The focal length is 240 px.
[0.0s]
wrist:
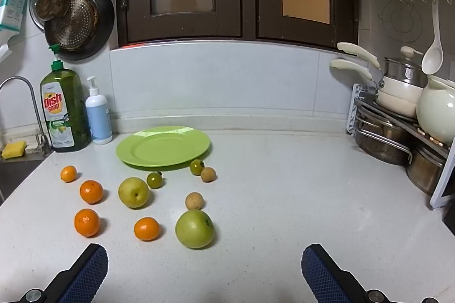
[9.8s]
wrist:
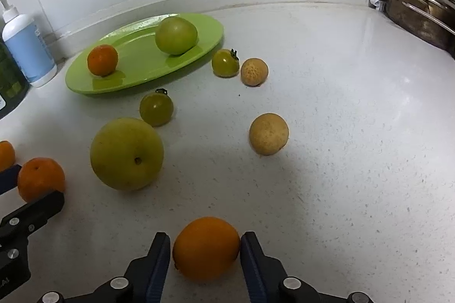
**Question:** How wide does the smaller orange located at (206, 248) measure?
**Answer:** 35 millimeters.

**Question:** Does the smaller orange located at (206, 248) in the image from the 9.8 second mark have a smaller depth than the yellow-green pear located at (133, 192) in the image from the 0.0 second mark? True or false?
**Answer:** True.

